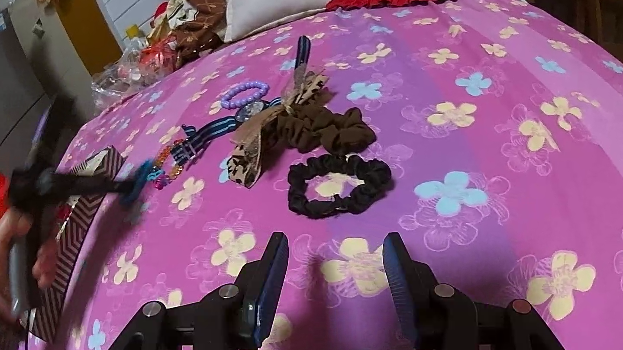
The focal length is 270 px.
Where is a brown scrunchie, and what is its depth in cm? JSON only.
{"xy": [311, 126], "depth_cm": 20.9}
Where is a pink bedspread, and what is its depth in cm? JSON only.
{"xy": [527, 153], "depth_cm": 15.7}
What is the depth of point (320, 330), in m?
0.12
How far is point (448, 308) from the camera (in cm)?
6.6
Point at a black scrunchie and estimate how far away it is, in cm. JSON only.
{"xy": [376, 172], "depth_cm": 17.1}
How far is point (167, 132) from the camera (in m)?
0.36
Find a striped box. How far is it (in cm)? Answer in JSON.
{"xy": [108, 161], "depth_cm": 31.5}
